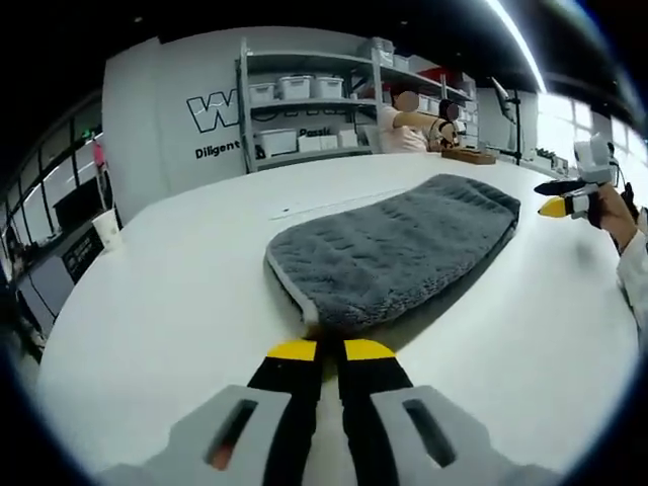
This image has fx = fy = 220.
[request] Let me know whether the folded grey towel near 395,248 is farther from the camera than 0.4 m.
[reply] Nope.
[request] Which is nearest the camera out of pixel 285,270 and pixel 310,235?
[reply] Pixel 285,270.
[request] If you measured straight from the white table near 182,304 to pixel 310,235 with a ruler, what would you get (metres)?
[reply] 0.147 m.
[request] From the camera's point of view, which is nearer: the white table near 182,304 or pixel 281,151?
[reply] The white table near 182,304.
[request] Report the depth value at pixel 457,226. Use metres.
[reply] 0.211 m.
[request] Compute the norm of the vector from pixel 389,290 to the folded grey towel near 395,248. Use metres.
[reply] 0.057 m.
[request] What's the camera depth reading for pixel 389,290 (metres)?
[reply] 0.136 m.
[request] how far away is pixel 379,107 from the camera in this shot
Use metres.
[reply] 2.094 m.
